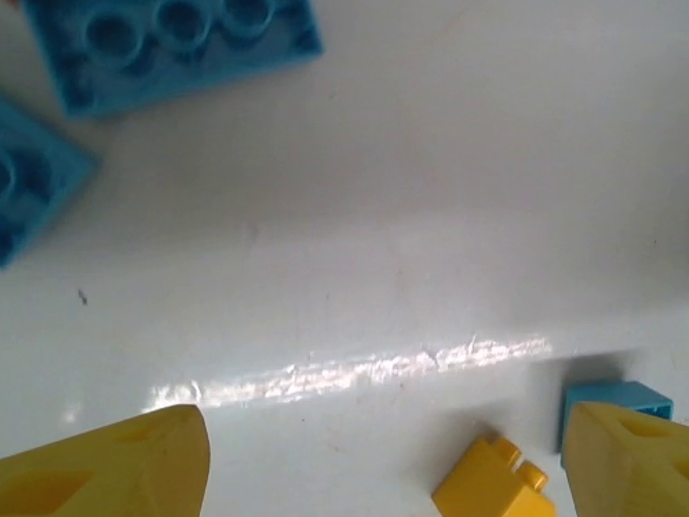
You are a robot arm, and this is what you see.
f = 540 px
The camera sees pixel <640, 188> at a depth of 19.4 centimetres.
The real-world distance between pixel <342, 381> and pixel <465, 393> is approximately 4.6 centimetres.
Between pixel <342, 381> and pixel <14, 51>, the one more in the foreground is pixel <14, 51>.
